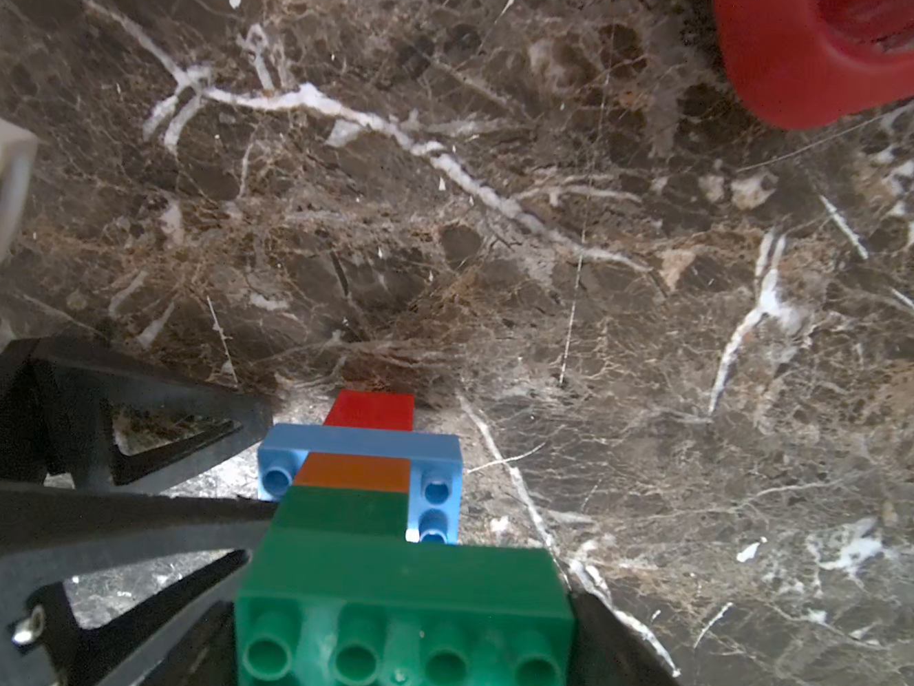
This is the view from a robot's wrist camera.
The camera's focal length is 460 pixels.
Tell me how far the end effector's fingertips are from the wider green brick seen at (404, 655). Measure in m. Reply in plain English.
Estimated at 0.010 metres.

